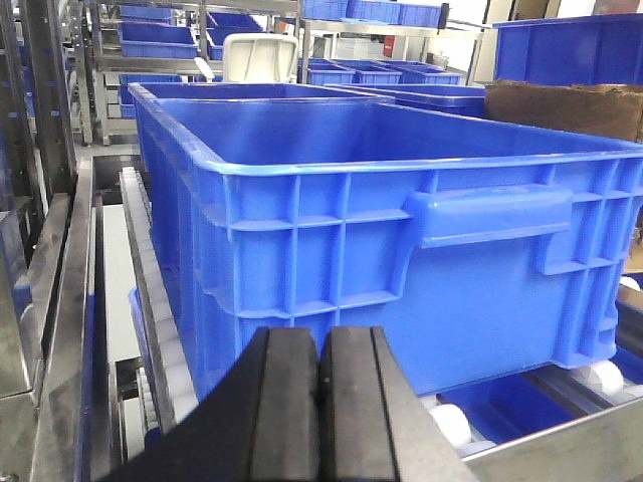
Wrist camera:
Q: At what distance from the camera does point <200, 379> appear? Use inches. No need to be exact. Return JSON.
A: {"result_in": 12}
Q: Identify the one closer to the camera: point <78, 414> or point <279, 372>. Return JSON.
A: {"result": "point <279, 372>"}
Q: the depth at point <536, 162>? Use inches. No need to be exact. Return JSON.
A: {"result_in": 11}
